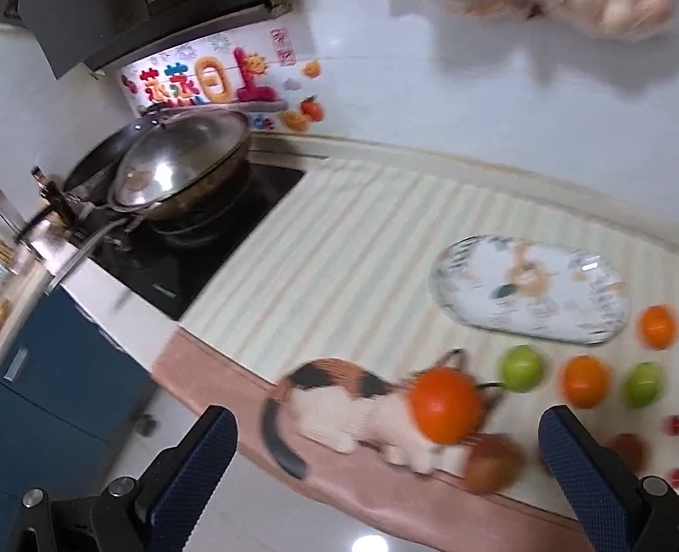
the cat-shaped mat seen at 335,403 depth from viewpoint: 38.6 cm.
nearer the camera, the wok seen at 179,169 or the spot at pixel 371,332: The spot at pixel 371,332.
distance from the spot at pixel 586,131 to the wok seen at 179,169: 65.8 cm.
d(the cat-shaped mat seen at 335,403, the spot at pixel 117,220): 62.7 cm.
